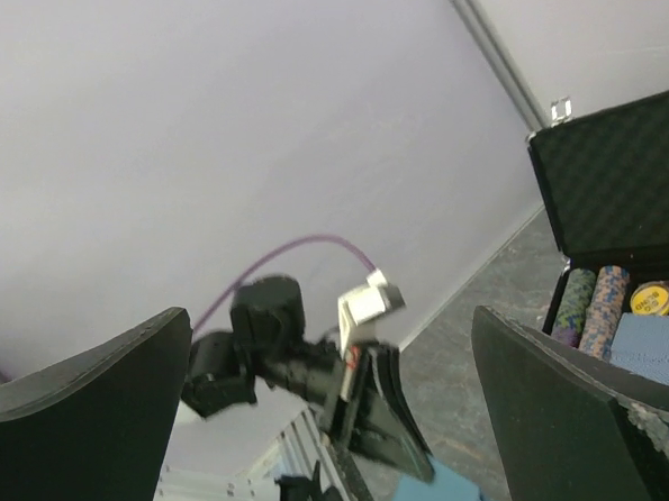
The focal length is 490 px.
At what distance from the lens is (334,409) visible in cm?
44.1

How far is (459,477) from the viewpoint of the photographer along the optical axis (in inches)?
16.14

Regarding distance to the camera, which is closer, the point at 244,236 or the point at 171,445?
the point at 244,236

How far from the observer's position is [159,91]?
29.61 inches

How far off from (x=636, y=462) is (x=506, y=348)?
0.053 m

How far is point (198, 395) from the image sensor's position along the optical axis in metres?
0.487

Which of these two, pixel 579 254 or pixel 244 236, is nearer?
pixel 579 254

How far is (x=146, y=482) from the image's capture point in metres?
0.113

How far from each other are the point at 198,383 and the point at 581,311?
1.701 ft

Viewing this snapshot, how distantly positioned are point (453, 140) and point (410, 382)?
0.457 m

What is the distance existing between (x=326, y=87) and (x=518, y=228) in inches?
17.92

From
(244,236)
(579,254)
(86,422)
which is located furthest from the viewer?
(244,236)

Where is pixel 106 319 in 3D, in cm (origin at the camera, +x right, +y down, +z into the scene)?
(-38.9, 11.8, 82.2)

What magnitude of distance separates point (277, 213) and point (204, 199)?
0.128 m

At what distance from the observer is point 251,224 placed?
2.799 feet

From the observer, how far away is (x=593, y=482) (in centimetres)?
8.0

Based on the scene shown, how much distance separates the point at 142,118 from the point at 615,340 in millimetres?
747

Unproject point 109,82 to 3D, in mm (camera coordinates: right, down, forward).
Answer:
(-337, -252, 728)

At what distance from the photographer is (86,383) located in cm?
8.7

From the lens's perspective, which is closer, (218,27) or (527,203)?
(218,27)

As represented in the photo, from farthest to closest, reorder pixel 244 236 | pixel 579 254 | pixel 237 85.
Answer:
1. pixel 244 236
2. pixel 237 85
3. pixel 579 254

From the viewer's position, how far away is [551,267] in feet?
2.676

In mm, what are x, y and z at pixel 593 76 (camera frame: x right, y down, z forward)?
(405, -272, 760)
